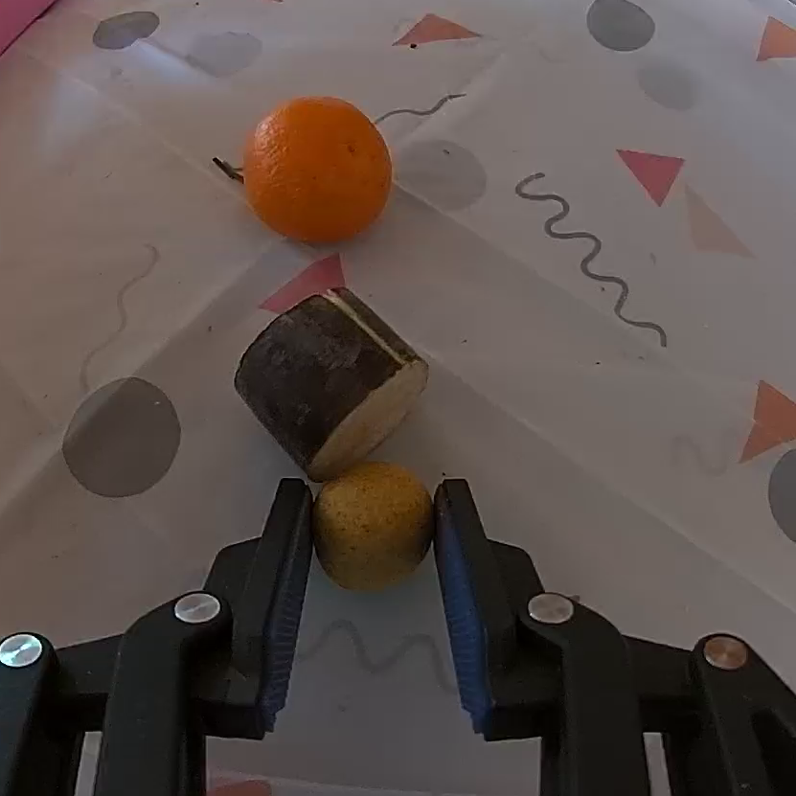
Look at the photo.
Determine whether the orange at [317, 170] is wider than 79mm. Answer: no
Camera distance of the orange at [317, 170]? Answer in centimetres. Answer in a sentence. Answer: In camera coordinates, the orange at [317, 170] has a depth of 14.2cm.
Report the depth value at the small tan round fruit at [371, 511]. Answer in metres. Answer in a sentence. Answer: The camera sees the small tan round fruit at [371, 511] at a depth of 0.110m.
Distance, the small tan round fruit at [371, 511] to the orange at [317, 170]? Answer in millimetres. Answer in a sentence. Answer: As the crow flies, the small tan round fruit at [371, 511] to the orange at [317, 170] is 82mm.
